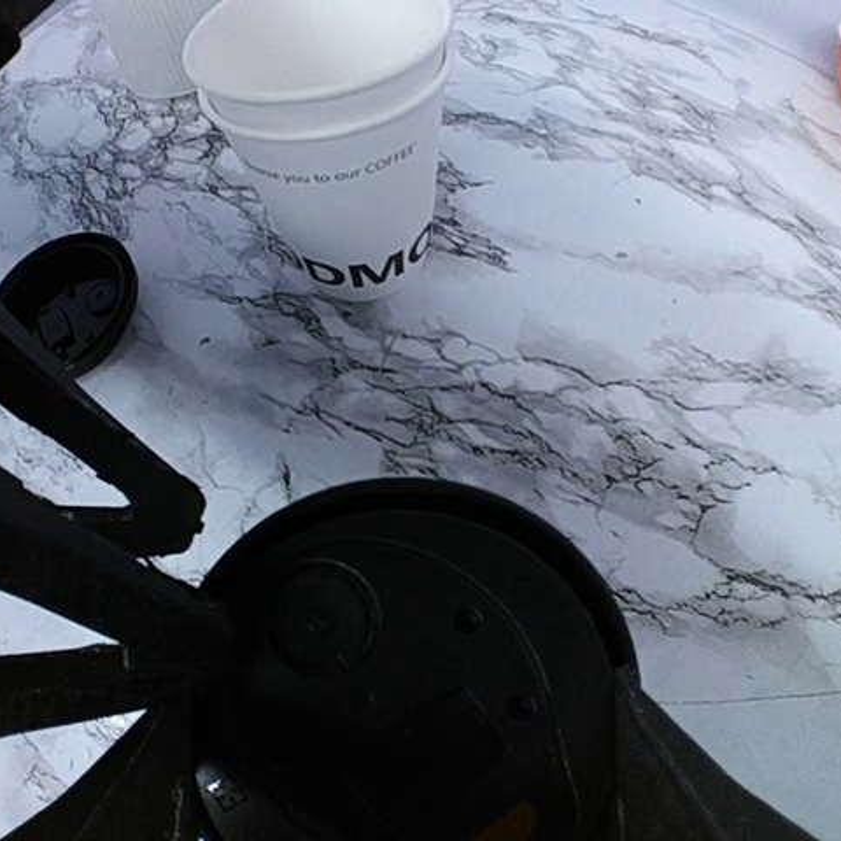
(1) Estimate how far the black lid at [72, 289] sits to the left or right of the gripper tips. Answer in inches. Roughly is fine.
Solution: Left 7 inches
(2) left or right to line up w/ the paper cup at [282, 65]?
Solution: Left
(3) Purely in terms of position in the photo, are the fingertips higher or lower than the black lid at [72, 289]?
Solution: Lower
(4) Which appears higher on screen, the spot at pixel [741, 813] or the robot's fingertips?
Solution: The robot's fingertips
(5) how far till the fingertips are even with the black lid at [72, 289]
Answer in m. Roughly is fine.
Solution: ~0.23 meters
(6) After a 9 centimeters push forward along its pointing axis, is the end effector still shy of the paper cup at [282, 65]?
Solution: Yes
